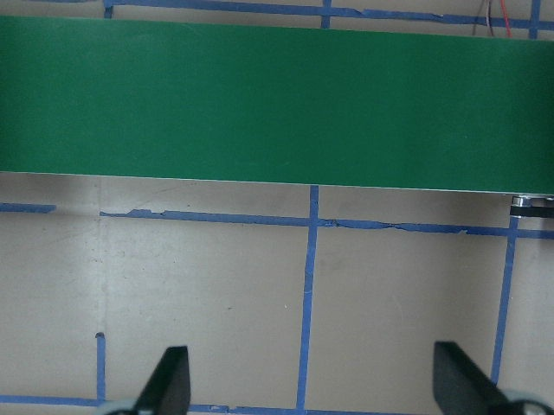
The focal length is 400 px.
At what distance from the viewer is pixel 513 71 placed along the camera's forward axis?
0.39m

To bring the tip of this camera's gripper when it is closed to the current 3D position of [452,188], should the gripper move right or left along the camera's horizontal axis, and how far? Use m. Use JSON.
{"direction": "right", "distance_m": 0.159}

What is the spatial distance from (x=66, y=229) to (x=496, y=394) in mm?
478

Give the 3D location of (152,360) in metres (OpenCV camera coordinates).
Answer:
(-0.154, 0.188, 0.492)

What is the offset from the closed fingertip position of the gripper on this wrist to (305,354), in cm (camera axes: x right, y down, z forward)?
(2.0, 12.3, 33.2)

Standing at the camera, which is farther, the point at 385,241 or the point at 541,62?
the point at 385,241

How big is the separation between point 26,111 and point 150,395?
1.225ft

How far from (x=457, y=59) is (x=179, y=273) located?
37.6cm

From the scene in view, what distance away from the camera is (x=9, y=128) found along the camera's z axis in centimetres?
38.8

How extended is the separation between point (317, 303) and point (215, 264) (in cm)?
13.1

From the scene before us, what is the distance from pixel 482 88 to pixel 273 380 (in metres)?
0.40

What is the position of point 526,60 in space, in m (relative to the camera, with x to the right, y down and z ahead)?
(0.238, -0.141, 0.384)

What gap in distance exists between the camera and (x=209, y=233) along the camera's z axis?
475 mm

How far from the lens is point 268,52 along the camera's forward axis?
1.259 ft

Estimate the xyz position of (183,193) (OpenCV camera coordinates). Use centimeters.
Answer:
(-11.2, -1.7, 46.9)

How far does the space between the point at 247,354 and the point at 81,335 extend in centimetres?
20.2

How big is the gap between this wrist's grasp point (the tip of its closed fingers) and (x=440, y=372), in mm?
49

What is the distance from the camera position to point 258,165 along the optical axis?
0.39 meters

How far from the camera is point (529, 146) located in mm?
393

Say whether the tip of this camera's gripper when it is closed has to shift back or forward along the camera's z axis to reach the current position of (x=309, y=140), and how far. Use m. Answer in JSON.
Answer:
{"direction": "forward", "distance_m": 0.232}

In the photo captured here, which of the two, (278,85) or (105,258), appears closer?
(278,85)

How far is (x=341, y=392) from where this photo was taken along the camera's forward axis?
19.61 inches

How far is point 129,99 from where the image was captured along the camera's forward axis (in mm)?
387

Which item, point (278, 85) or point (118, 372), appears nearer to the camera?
point (278, 85)

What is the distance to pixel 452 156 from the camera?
1.292 feet
